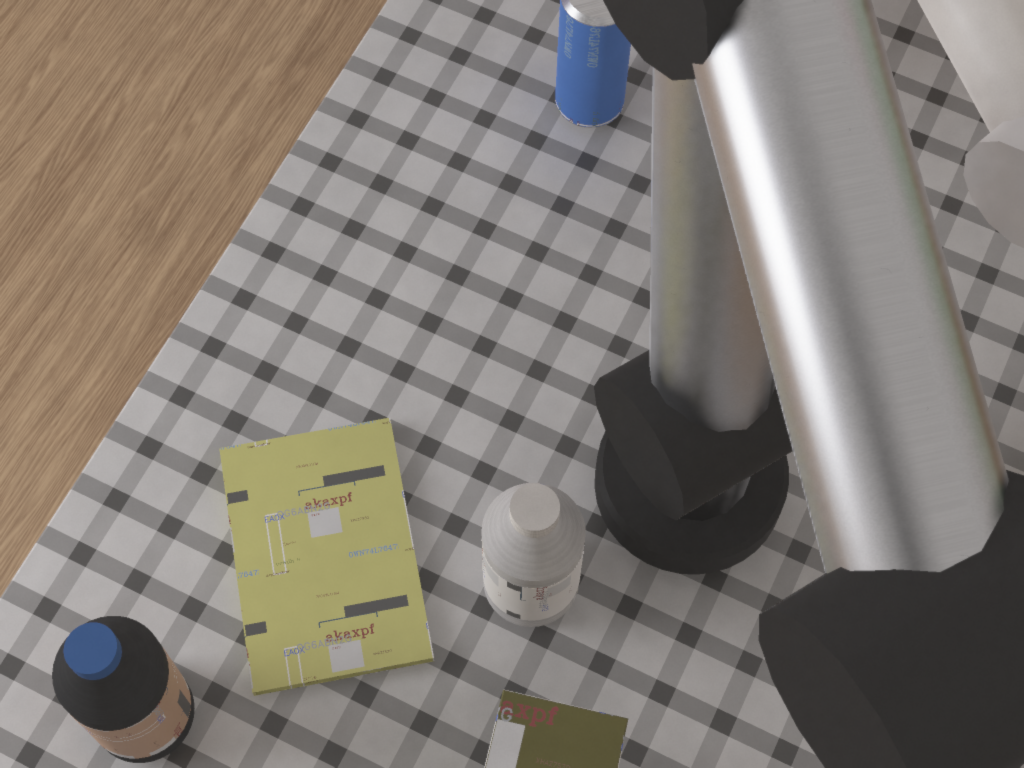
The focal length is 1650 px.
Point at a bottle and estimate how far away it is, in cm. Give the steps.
Location: (532, 553)
Edges: (482, 555), (582, 555)
Apparent span = 582 - 482 = 100 px
Actual span ≈ 6.1 cm
Distance = focal length · actual span / apparent span = 1650 · 6.1 / 100 = 100.7 cm
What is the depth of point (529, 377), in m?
1.17
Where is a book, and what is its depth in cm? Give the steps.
Location: (324, 557)
Edges: (299, 434), (343, 678)
Apparent span = √((343 - 299)² + (678 - 434)²) = 248 px
Actual span ≈ 17.5 cm
Distance = focal length · actual span / apparent span = 1650 · 17.5 / 248 = 116.4 cm
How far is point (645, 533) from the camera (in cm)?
108.6
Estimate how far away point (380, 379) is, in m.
1.17
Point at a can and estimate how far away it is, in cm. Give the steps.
Location: (590, 64)
Edges: (557, 62), (628, 65)
Apparent span = √((628 - 557)² + (65 - 62)²) = 71 px
Actual span ≈ 5.2 cm
Distance = focal length · actual span / apparent span = 1650 · 5.2 / 71 = 120.8 cm
